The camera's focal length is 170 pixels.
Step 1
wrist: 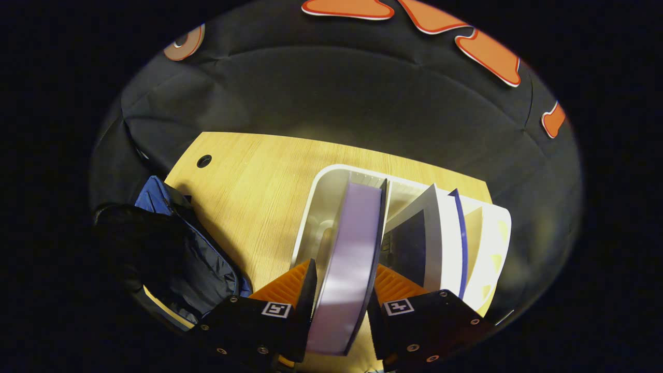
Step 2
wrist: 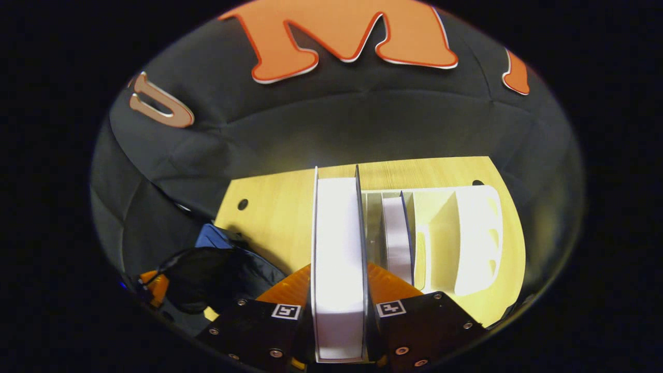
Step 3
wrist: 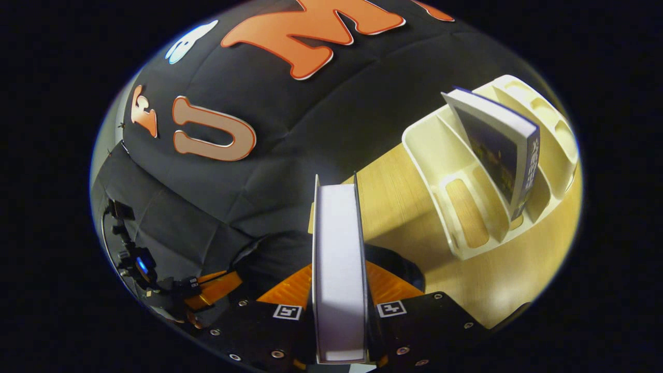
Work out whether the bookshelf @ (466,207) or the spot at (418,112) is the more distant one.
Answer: the spot at (418,112)
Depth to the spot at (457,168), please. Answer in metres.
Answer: 0.312m
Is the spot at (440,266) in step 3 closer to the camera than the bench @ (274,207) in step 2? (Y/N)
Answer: Y
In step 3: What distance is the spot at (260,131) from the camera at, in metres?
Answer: 0.431m
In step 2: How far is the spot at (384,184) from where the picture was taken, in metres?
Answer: 0.502m
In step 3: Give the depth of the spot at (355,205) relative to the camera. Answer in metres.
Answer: 0.140m
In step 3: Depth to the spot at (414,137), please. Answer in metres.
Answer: 0.276m
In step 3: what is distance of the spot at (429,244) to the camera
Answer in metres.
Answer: 0.301m
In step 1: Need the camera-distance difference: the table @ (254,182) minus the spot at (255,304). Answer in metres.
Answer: 0.311m
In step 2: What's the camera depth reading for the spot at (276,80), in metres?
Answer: 0.231m
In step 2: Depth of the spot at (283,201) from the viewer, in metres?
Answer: 0.550m
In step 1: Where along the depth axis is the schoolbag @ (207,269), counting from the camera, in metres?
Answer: 0.229m
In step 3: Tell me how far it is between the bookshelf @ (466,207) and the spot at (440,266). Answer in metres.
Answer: 0.153m
